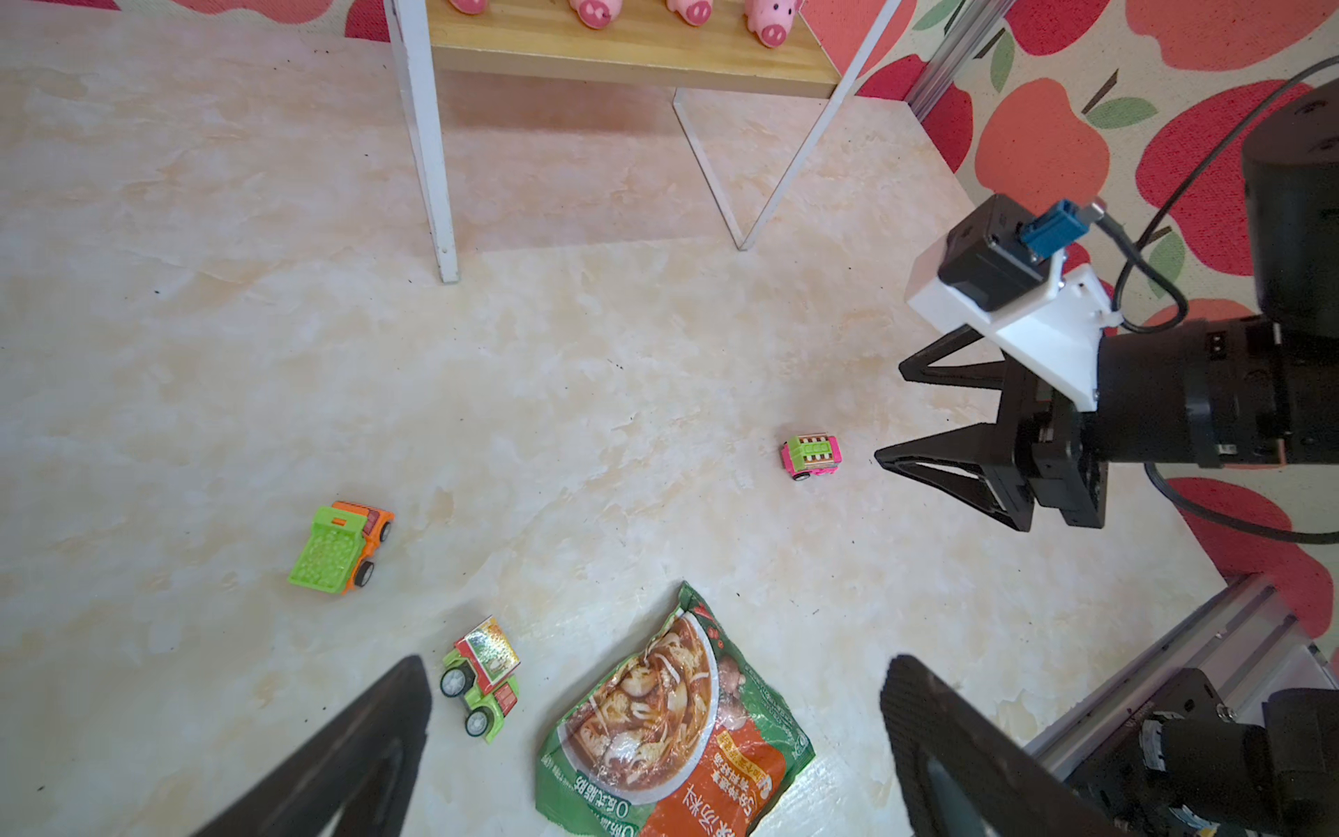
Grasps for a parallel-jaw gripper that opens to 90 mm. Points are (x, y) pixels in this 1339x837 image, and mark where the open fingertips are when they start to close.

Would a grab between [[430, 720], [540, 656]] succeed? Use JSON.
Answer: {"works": true}

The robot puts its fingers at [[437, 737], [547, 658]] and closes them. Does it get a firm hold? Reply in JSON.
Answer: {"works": true}

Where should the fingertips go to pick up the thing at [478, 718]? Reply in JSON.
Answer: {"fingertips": [[436, 720], [531, 641]]}

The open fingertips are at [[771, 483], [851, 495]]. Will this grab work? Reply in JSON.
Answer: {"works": false, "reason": "slips"}

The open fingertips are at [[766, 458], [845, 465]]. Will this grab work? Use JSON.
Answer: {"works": true}

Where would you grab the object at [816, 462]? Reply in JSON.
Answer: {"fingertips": [[796, 504], [816, 422]]}

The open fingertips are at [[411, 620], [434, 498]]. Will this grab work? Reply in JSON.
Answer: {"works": false, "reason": "misses"}

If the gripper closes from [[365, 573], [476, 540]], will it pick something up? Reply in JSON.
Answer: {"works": false, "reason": "finger_hits_object"}

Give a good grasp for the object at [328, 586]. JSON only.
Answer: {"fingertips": [[298, 541], [393, 561]]}

